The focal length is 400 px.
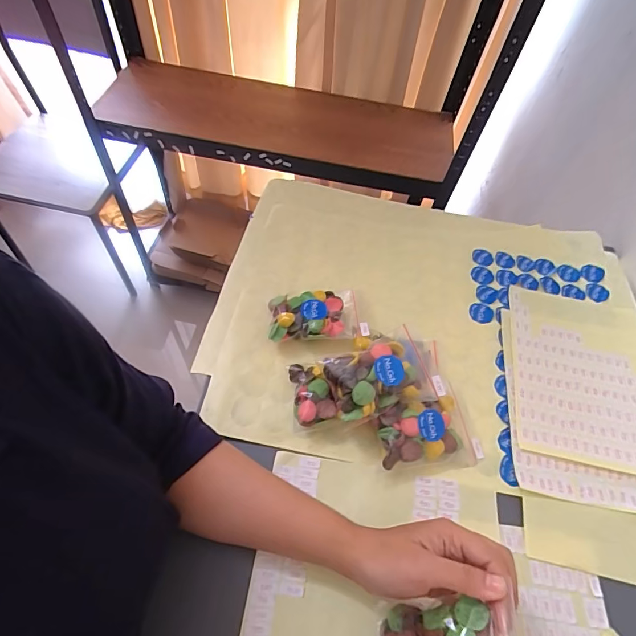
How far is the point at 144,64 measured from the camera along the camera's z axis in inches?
44.72

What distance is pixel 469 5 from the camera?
938 millimetres

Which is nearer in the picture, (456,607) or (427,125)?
(456,607)

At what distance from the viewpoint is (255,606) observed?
31.9cm

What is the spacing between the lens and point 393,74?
1150mm

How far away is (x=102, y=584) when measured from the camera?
0.23m

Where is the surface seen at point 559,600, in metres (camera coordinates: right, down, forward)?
(0.201, 0.236, 0.336)

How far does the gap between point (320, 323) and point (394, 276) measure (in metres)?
0.13

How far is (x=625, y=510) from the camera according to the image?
1.220 ft

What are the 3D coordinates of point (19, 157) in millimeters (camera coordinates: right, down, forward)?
(-1000, -539, 1347)

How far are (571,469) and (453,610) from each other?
0.21 m

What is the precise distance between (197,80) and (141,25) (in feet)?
0.78

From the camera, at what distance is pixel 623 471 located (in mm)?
389

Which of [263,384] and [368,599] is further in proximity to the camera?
[263,384]

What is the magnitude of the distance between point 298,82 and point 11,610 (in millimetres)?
1370

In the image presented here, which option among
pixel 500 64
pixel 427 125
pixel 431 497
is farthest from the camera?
pixel 427 125

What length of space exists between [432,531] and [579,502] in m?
0.19

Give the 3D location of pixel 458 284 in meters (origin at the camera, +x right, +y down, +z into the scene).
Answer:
(0.178, -0.043, 0.511)

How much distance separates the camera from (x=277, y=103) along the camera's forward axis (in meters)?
1.08

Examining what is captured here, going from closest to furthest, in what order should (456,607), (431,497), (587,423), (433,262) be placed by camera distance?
1. (456,607)
2. (431,497)
3. (587,423)
4. (433,262)

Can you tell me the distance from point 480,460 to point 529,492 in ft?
0.16

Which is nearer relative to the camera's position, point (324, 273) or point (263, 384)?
point (263, 384)

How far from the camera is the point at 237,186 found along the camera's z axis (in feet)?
5.06
